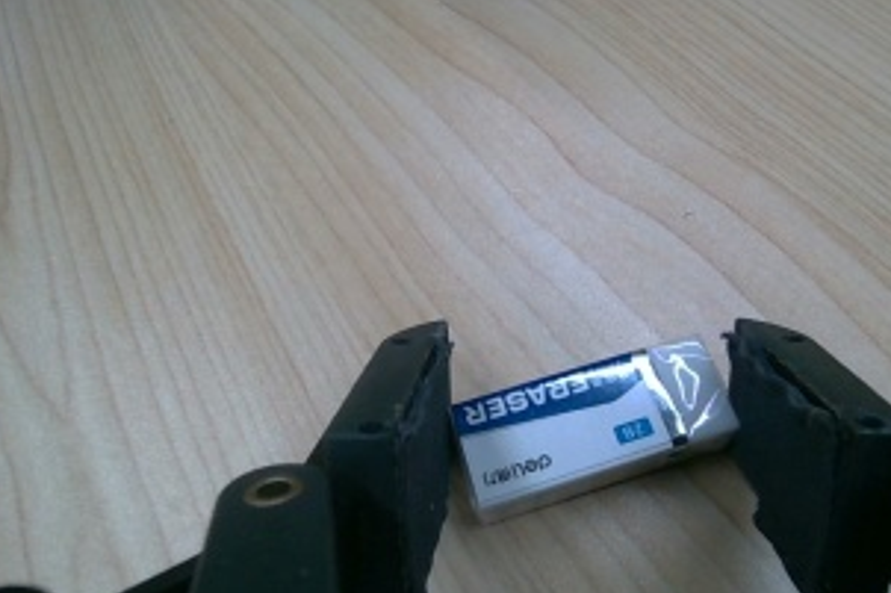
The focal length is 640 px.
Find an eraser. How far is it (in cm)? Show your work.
Pixel: (603, 420)
Edge pixels: (466, 465), (722, 383)
Size in pixels = √((722 - 466)² + (465 - 383)²) = 269 px
Actual size ≈ 3.7 cm
Depth = focal length · actual size / size in pixels = 640 · 3.7 / 269 = 8.8 cm
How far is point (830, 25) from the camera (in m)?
0.164
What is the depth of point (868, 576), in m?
0.067
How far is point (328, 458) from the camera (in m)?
0.064
